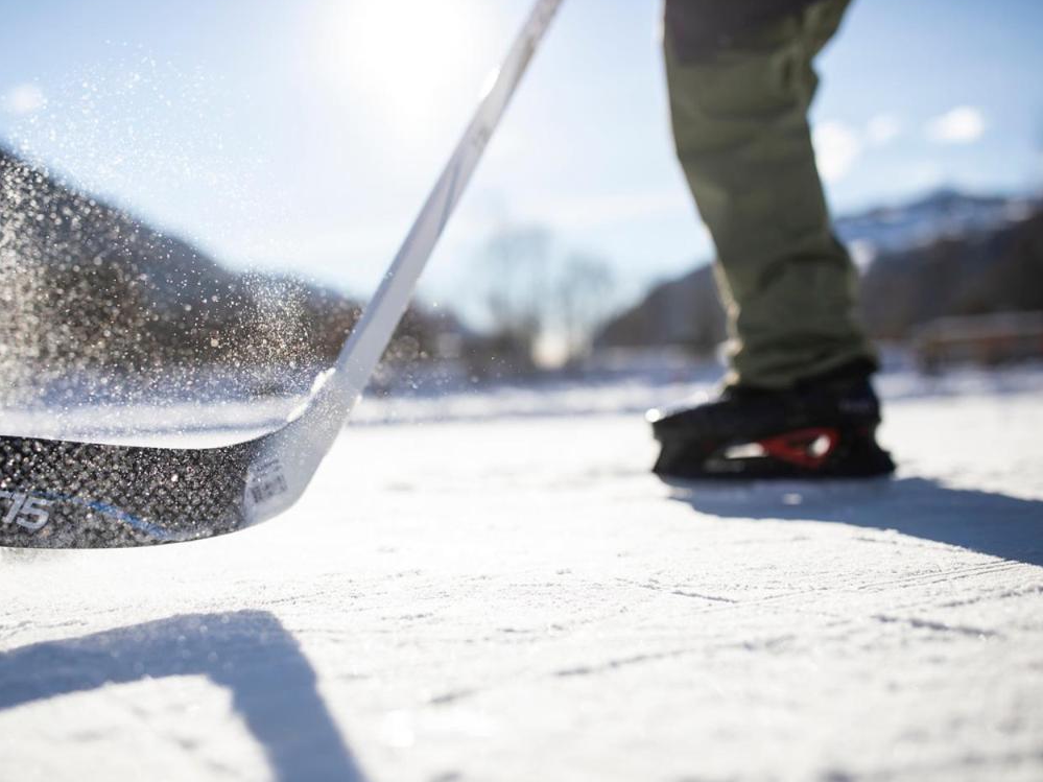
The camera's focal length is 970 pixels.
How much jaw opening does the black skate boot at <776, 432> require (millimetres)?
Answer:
114 mm
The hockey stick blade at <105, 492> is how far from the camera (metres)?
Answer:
0.787 m
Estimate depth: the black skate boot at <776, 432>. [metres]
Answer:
1.248 m
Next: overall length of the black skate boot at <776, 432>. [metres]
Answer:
0.284 m
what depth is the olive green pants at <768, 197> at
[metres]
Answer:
1.248 m
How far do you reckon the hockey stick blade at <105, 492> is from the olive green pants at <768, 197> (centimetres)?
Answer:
89.8 cm
